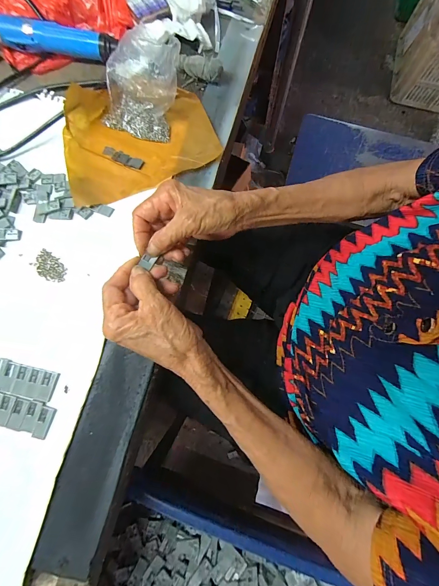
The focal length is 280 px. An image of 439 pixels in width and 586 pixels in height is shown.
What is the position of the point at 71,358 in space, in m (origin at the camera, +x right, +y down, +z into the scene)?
(-0.152, 0.063, 0.310)

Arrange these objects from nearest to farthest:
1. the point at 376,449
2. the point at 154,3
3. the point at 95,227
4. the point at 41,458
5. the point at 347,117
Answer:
the point at 376,449 → the point at 41,458 → the point at 95,227 → the point at 154,3 → the point at 347,117

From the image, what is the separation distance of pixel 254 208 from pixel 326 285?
0.13 meters

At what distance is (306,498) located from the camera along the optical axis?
9.81 inches

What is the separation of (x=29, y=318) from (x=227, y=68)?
1.409 feet

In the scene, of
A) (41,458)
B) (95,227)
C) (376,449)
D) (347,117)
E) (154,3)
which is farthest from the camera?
(347,117)

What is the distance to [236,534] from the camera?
14.95 inches

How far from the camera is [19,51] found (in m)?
0.38

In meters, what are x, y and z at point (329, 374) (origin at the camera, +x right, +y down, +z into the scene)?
(0.105, 0.072, 0.275)

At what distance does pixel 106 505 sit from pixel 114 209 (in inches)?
11.71

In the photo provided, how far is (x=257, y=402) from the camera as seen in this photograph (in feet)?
0.91

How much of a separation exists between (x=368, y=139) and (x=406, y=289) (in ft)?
3.38

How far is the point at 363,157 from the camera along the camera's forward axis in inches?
38.30

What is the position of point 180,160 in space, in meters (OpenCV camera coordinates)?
(-0.049, -0.174, 0.344)

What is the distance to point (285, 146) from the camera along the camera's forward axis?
45.56 inches

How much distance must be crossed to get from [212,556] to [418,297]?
0.41 metres

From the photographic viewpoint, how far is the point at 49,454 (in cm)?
28.9

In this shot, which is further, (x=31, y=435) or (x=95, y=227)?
(x=95, y=227)

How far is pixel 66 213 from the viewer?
339mm

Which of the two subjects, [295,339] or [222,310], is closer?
[295,339]

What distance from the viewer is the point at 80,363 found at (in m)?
0.30

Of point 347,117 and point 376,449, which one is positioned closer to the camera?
point 376,449

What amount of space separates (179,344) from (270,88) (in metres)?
1.26
